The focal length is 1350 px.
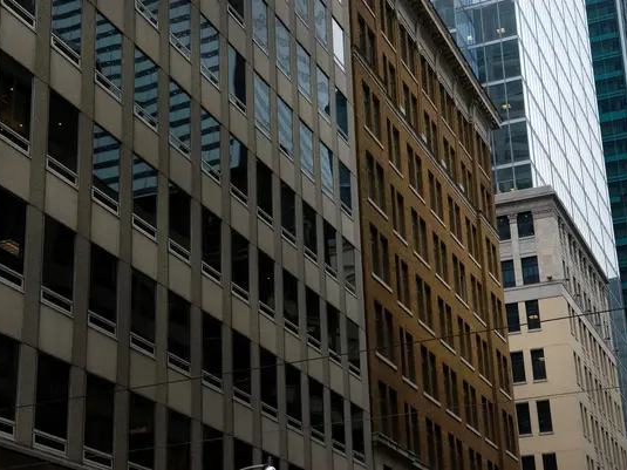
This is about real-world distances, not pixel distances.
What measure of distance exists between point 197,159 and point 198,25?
5.14m

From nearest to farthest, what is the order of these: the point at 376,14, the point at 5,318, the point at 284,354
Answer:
the point at 5,318
the point at 284,354
the point at 376,14

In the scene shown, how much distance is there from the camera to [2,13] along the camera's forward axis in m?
34.5

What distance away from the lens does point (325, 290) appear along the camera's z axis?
2137 inches

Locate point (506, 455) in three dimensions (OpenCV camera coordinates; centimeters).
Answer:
(1137, 1296, 7950)

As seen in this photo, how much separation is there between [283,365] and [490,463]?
31405 mm

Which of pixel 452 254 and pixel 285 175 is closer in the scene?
pixel 285 175

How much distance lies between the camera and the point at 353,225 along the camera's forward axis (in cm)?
5949

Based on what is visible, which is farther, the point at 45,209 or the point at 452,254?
the point at 452,254

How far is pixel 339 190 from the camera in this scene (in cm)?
5833

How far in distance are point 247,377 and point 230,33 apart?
12.6 meters

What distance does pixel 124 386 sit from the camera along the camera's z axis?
37.4 meters

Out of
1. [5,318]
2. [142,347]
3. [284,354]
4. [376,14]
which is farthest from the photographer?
[376,14]

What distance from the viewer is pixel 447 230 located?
248ft

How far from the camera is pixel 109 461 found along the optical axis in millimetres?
36068

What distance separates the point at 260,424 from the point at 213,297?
5.07 metres

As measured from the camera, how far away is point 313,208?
179ft

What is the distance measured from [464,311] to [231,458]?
1395 inches

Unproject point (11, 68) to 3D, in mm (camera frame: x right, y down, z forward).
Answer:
(-7765, -4274, 34574)

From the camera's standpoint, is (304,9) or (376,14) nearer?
(304,9)

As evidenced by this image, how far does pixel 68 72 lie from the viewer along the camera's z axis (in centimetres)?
3702

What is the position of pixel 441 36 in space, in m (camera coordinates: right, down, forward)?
(7.38, -11.45, 78.08)

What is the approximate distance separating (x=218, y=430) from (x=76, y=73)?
12.4 m
